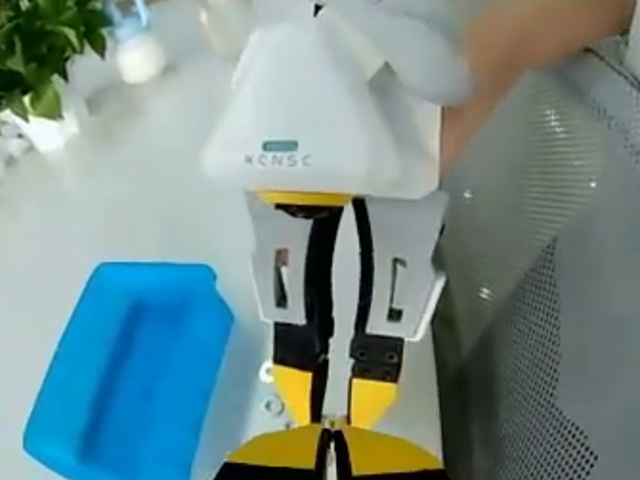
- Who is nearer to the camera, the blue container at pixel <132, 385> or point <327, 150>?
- Point <327, 150> is in front.
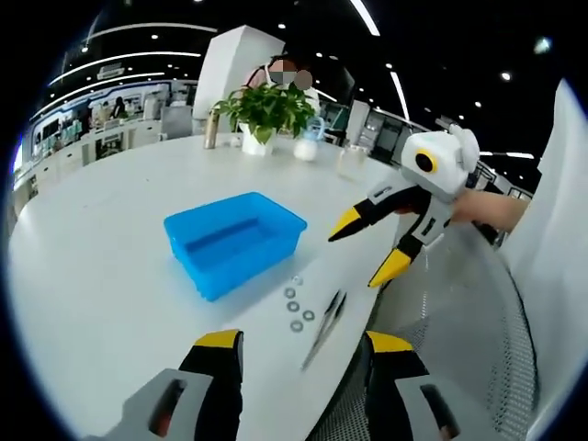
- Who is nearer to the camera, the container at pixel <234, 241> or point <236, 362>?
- Point <236, 362> is in front.
